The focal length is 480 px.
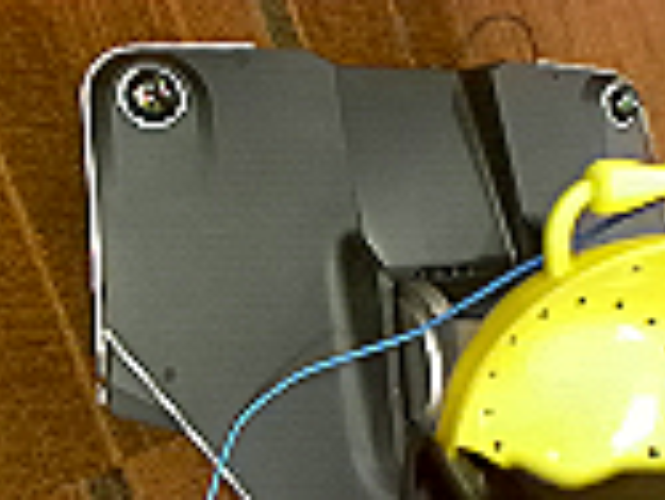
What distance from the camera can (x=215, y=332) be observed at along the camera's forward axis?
0.402 meters

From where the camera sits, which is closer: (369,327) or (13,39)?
(369,327)

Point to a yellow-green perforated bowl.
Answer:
(630, 375)

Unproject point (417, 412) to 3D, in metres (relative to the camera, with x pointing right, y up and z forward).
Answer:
(0.066, -0.126, 0.370)

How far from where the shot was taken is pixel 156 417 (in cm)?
38.7

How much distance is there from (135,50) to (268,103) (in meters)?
0.118

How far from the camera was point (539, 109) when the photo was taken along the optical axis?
0.547 m

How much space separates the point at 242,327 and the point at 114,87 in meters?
0.224

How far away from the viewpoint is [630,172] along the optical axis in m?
0.121

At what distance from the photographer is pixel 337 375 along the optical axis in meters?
0.408

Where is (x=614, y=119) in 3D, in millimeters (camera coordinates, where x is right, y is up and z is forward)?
(345, 160, 573)

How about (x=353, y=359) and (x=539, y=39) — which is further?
(x=539, y=39)

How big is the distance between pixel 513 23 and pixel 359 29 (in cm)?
32.0

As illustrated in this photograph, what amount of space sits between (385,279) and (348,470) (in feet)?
0.534

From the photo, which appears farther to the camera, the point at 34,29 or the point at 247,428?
the point at 34,29

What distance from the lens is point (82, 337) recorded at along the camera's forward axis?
2.122 ft

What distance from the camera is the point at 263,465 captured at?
1.276 feet

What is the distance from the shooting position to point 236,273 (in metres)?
0.416
